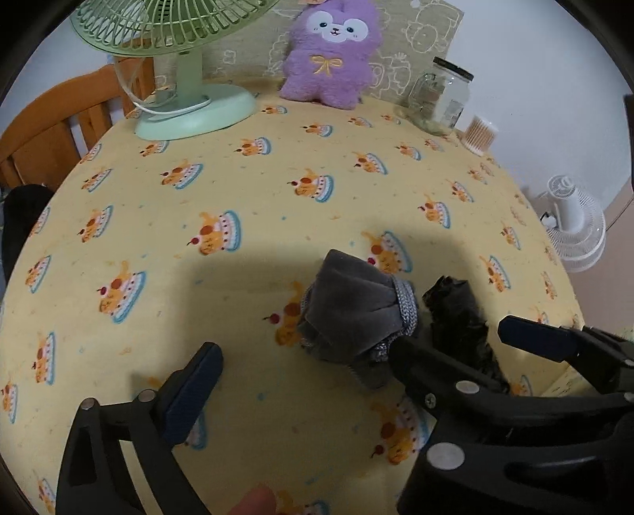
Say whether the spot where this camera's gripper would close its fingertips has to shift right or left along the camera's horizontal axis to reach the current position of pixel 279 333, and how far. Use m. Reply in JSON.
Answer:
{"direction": "left", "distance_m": 0.020}

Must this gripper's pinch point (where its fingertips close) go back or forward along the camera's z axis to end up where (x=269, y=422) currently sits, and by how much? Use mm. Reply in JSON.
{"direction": "back", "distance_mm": 31}

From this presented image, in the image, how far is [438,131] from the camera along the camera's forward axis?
0.33 m

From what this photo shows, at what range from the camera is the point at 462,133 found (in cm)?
38.6

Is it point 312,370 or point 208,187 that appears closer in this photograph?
point 312,370

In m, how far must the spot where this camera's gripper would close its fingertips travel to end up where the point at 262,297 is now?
0.04

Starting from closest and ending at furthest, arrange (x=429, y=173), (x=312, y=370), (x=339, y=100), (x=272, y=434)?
(x=272, y=434)
(x=312, y=370)
(x=429, y=173)
(x=339, y=100)

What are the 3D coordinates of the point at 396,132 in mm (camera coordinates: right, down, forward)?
(109, -207, 292)

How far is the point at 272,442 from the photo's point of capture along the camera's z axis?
3.71 inches

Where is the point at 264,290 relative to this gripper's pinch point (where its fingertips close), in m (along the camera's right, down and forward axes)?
(-0.031, -0.027, 0.004)

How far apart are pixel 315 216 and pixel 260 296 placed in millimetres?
73

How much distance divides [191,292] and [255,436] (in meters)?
0.08

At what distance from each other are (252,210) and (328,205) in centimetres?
5.7

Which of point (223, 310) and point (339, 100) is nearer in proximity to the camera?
point (223, 310)

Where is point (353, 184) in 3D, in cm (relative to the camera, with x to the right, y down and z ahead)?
(2.9, -8.0, 19.9)

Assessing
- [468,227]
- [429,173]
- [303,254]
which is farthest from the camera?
[429,173]

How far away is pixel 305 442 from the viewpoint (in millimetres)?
97

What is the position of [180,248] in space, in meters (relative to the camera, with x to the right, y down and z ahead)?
(-0.089, -0.018, 0.137)

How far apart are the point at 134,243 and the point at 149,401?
0.12m

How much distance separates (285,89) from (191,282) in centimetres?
32.4

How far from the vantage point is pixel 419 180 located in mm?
229

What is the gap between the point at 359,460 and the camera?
95mm

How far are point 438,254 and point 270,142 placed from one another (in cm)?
19.1

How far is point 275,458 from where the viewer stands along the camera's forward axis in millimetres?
90

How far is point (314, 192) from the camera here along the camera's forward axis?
0.605ft

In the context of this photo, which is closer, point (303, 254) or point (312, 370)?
point (312, 370)

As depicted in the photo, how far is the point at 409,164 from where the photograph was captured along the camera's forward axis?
24.4cm
